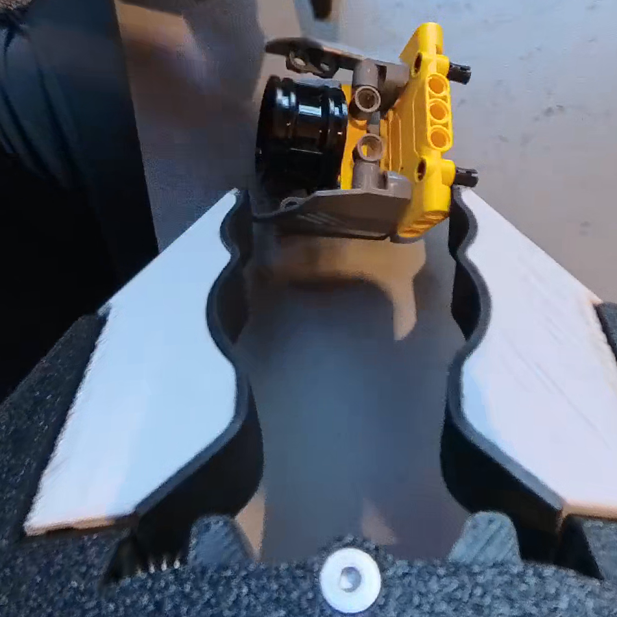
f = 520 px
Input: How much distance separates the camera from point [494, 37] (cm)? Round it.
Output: About 17 centimeters from the camera.
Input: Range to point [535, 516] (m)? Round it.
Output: 0.07 meters, roughly.
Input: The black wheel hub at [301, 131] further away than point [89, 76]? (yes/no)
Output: no
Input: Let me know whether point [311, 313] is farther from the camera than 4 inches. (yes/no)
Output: yes
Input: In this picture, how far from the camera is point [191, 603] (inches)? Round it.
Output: 2 inches, roughly.
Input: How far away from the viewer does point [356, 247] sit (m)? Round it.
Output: 0.16 meters from the camera.
